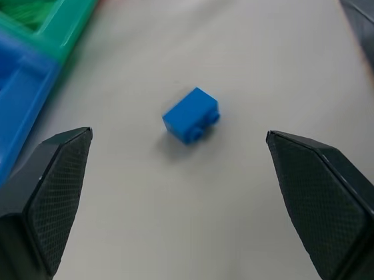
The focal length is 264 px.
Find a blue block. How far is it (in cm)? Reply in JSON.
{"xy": [190, 114], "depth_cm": 17.0}
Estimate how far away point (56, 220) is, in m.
0.067
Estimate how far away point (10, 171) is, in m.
0.217
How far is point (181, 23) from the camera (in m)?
0.247
